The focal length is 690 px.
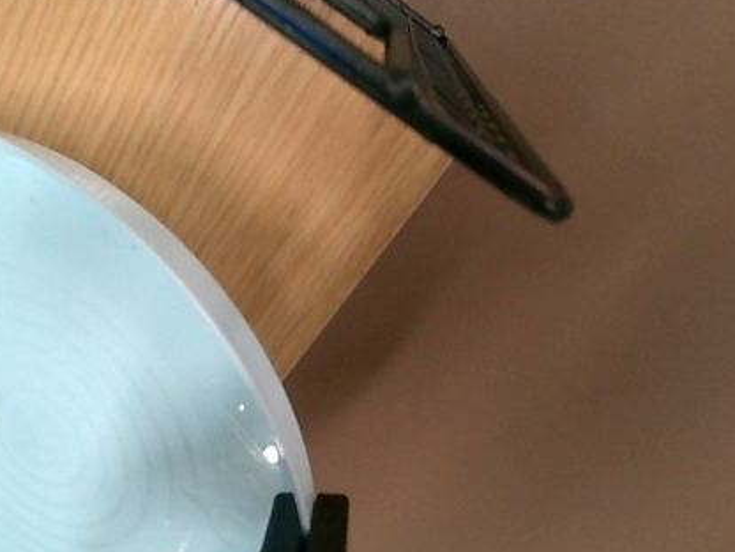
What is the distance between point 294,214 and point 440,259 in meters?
0.191

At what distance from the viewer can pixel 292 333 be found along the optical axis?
0.199 metres

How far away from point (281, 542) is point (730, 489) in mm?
385

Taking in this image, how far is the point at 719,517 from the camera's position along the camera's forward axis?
43.1 centimetres

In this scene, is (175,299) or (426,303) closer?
(175,299)

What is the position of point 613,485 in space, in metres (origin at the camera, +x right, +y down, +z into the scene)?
(0.153, 0.131, 0.423)

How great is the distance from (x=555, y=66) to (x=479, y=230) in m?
0.088

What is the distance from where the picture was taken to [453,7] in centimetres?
31.5

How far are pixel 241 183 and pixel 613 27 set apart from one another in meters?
0.218

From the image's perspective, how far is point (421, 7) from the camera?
12.42 inches

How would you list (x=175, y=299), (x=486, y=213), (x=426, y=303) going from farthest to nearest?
(x=426, y=303) → (x=486, y=213) → (x=175, y=299)

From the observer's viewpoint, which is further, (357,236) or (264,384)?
(357,236)

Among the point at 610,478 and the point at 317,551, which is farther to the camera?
the point at 610,478

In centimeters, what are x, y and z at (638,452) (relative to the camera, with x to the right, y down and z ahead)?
(16.4, 10.7, 41.2)

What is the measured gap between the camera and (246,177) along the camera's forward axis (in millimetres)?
181

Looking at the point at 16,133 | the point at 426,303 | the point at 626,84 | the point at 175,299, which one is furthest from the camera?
the point at 426,303

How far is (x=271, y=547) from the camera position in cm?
13.2

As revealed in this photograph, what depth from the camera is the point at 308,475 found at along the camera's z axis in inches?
5.84

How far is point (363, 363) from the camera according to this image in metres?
0.395

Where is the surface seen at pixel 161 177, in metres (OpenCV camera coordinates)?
(-0.055, -0.026, 0.182)

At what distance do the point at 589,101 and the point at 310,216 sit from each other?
0.659 ft

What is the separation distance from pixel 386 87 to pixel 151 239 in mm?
71

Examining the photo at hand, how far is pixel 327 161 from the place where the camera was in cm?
17.9
